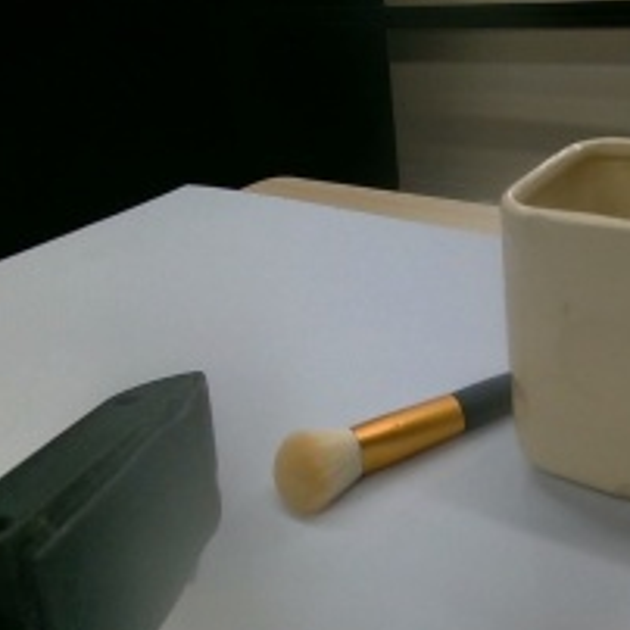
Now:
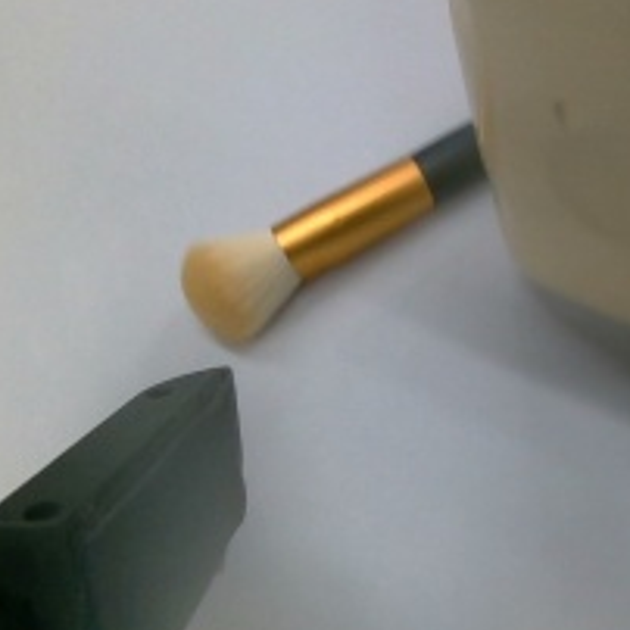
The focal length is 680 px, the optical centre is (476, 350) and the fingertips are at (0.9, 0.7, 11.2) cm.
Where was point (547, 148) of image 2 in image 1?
[558, 335]
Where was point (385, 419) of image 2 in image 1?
[424, 565]
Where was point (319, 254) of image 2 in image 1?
[383, 449]
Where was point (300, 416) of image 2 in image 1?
[354, 564]
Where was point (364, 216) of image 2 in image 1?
[417, 427]
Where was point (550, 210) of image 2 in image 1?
[558, 389]
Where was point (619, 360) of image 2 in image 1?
[605, 524]
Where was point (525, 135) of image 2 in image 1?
[545, 330]
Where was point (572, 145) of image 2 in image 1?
[573, 329]
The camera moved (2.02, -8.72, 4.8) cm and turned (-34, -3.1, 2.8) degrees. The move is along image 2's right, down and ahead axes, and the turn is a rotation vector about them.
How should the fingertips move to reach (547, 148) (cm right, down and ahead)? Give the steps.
Same point in image 1: (558, 335)
Lens distortion: small
Corrected for the turn = (558, 335) rotated by (34, 3.1, -2.8) degrees = (607, -140)
Disparity in y = -140 − 148 = -288 px
Pixels from centre = -140 − 350 = -490 px
Depth = (focal length × move down − pixels from centre × move ahead) ÷ disparity = (680 × (-8.72) − (-490) × 4.8) ÷ (-288) = (-5929.6 − (-2352)) ÷ (-288) = -3577.6 ÷ (-288) = 12.4 cm
Right of the camera = (x − centre x) × depth ÷ focal length = (547 − 476) × 12.4 ÷ 680 = 1.3 cm
Down from the camera = (y − centre y) × depth ÷ focal length = (148 − 350) × 12.4 ÷ 680 = -3.7 cm
Offset = (right, down, depth) − fingertips = (1.3, -3.7, 12.4) − (0.9, 0.7, 11.2) = (0.4, -4.4, 1.2) cm
Between the fingers? no
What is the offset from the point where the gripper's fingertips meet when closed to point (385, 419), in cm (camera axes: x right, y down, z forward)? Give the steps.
Same point in image 1: (424, 565)
Lens distortion: small
Corrected for the turn = (424, 565) rotated by (34, 3.1, -2.8) degrees = (463, 151)
Disparity in y = 151 − 419 = -268 px
Pixels from centre = 151 − 350 = -199 px
Depth = (focal length × move down − pixels from centre × move ahead) ÷ disparity = (680 × (-8.72) − (-199) × 4.8) ÷ (-268) = (-5929.6 − (-955.2)) ÷ (-268) = -4974.4 ÷ (-268) = 18.6 cm
Right of the camera = (x − centre x) × depth ÷ focal length = (385 − 476) × 18.6 ÷ 680 = -2.5 cm
Down from the camera = (y − centre y) × depth ÷ focal length = (419 − 350) × 18.6 ÷ 680 = 1.9 cm
Offset = (right, down, depth) − fingertips = (-2.5, 1.9, 18.6) − (0.9, 0.7, 11.2) = (-3.4, 1.2, 7.4) cm
Between the fingers? no
